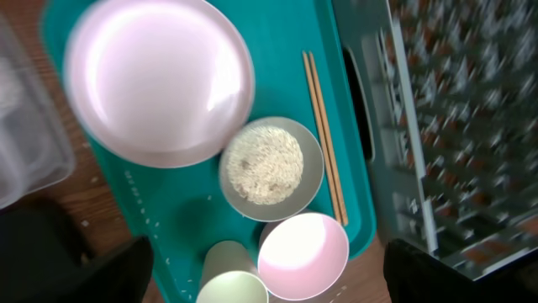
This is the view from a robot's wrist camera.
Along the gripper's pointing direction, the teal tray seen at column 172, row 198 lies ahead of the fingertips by 20.3 cm.
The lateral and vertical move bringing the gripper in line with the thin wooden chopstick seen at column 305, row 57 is 4.4 cm to the right and 2.9 cm up.
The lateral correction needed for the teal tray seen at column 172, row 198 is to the left.
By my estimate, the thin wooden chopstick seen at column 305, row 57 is 33.4 cm from the camera.
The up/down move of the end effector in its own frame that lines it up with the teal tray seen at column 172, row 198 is 12.4 cm down.
